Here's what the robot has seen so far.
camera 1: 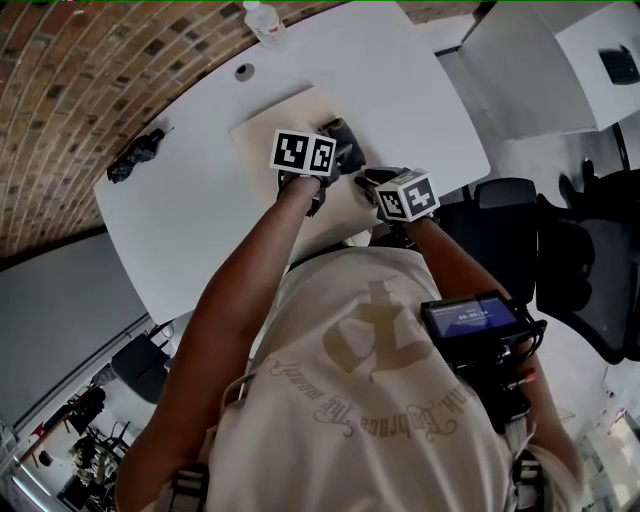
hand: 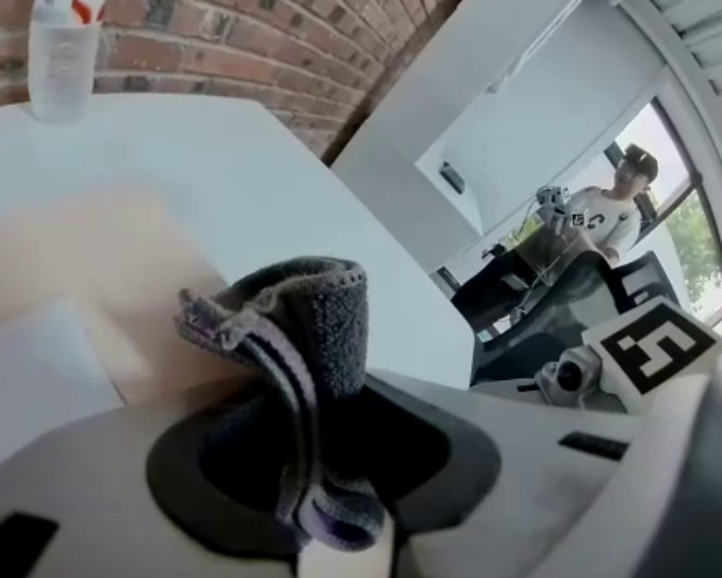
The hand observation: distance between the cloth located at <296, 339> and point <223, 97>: 47 centimeters
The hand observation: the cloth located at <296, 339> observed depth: 8 centimeters
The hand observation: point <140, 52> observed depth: 16 centimeters
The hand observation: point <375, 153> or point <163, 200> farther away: point <375, 153>
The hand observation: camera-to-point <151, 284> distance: 15 centimeters
